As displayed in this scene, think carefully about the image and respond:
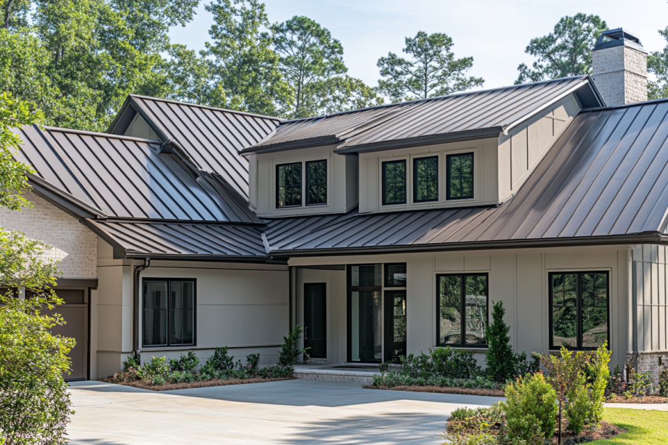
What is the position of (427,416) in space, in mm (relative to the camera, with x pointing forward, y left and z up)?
(13008, -1536, -3181)

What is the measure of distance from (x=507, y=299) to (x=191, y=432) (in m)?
8.89

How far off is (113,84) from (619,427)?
38.5 metres

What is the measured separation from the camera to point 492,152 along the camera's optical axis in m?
19.6

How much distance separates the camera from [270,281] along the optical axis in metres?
22.0

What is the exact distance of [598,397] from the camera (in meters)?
11.1

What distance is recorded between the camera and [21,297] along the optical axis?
1859cm

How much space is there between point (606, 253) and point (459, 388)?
4.17m

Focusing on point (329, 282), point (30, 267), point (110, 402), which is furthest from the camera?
point (329, 282)

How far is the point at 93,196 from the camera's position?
2041cm

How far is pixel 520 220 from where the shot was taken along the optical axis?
1784cm

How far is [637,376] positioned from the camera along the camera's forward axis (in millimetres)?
15914

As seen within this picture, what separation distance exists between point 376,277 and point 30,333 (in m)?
12.8

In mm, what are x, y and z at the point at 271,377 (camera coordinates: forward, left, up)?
(20000, 1577, -3898)

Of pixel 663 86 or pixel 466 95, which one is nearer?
pixel 466 95

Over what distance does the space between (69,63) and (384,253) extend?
30.3m

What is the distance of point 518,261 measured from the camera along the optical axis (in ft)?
58.2

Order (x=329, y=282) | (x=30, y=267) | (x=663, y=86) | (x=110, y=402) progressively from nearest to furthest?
(x=30, y=267) < (x=110, y=402) < (x=329, y=282) < (x=663, y=86)

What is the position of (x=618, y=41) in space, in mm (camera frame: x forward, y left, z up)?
(24312, -8689, 5556)

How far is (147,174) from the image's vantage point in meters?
22.8

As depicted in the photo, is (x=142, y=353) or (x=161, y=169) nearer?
(x=142, y=353)

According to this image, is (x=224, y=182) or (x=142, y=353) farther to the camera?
(x=224, y=182)

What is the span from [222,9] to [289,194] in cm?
3071
